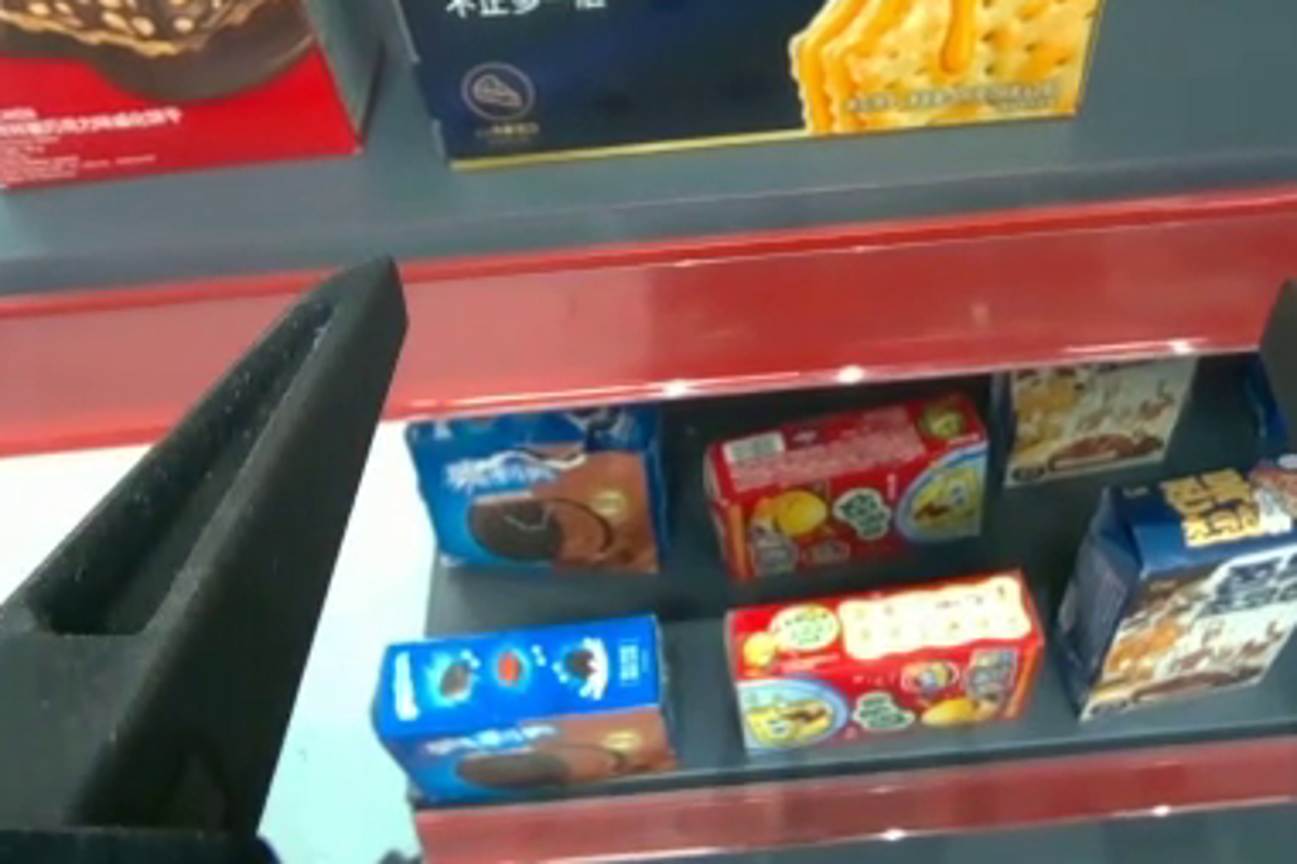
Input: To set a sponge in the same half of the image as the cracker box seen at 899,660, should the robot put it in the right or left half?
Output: right
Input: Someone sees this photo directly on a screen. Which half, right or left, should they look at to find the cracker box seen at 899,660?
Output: right
